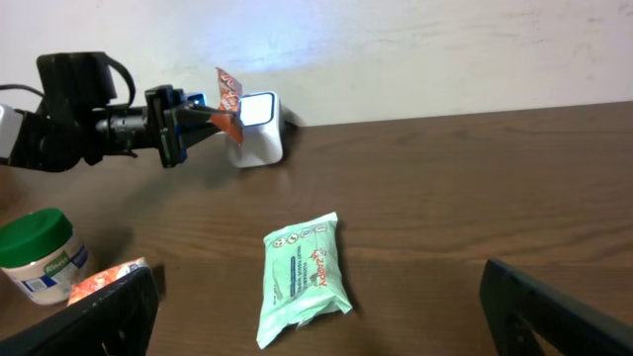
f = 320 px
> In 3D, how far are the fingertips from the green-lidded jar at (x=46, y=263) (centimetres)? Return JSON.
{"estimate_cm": 34.7}
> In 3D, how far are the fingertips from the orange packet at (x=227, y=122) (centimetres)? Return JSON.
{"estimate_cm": 35.4}
